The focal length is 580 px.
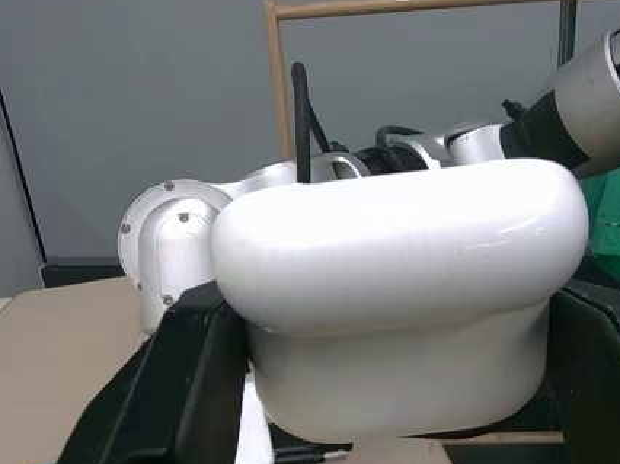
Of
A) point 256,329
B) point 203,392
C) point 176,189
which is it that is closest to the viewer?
point 203,392

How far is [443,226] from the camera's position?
76mm

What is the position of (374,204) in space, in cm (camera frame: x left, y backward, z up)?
(-0.9, -8.0, 0.4)

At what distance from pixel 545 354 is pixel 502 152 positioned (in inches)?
10.22

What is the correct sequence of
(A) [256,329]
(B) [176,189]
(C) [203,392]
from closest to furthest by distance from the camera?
(C) [203,392]
(A) [256,329]
(B) [176,189]

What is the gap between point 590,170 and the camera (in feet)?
1.028

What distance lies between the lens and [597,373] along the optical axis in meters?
0.074

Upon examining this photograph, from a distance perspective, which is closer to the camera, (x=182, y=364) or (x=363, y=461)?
(x=182, y=364)

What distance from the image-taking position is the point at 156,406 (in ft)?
0.211

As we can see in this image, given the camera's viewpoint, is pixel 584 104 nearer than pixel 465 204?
No

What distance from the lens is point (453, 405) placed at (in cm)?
8.9

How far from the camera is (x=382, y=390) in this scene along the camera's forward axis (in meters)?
0.089

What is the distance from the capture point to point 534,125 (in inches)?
12.70

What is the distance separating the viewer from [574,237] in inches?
2.99

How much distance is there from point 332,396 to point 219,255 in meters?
0.029

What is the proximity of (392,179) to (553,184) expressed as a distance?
0.023 metres

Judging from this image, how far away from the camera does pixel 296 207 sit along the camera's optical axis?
3.20 inches

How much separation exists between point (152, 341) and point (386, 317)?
0.032 metres

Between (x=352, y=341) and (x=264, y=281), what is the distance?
0.062ft

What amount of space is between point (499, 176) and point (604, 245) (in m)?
0.905

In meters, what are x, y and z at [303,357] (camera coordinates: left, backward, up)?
(0.001, -0.088, -0.020)

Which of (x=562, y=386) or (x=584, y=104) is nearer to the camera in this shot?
(x=562, y=386)

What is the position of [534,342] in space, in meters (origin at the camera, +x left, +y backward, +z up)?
(-0.036, -0.088, -0.018)
